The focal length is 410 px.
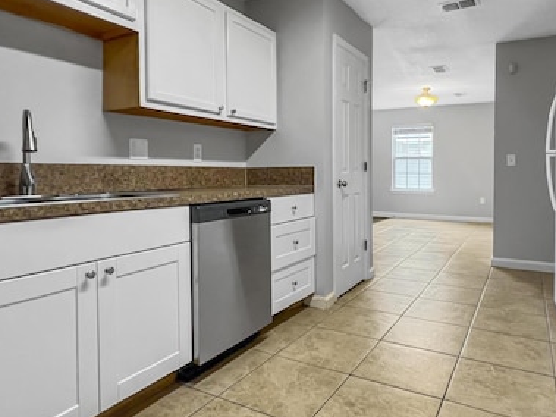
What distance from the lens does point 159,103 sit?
2.26 m

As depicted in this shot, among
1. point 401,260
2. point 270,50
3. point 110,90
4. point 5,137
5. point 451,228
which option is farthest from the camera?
point 451,228

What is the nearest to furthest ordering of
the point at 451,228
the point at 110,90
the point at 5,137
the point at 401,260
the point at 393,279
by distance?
the point at 5,137 → the point at 110,90 → the point at 393,279 → the point at 401,260 → the point at 451,228

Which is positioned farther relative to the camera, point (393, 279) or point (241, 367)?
point (393, 279)

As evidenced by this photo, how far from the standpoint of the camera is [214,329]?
210 centimetres

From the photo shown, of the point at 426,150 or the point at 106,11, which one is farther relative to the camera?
the point at 426,150

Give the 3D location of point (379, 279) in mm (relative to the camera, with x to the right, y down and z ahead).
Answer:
(976, 675, 3829)

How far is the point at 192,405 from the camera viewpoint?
1825mm

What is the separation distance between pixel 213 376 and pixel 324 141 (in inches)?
68.1

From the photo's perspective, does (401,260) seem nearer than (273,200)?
No

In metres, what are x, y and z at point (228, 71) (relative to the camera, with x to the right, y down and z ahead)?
(-0.31, -0.88, 2.68)

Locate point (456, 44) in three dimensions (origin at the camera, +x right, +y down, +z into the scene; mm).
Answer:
(1991, -1806, 4382)

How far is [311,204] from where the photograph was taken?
2.99 meters

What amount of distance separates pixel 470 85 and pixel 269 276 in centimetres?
553

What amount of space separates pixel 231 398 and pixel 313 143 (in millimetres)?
1824

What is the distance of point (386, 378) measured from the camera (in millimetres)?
1987

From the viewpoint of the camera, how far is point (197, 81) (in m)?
2.47

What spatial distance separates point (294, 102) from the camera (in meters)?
3.09

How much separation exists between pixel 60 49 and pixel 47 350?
1.48 metres

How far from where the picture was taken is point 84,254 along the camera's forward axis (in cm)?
151

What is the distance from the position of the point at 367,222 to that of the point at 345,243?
0.49 meters

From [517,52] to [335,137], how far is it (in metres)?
2.64

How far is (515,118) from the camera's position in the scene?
421cm
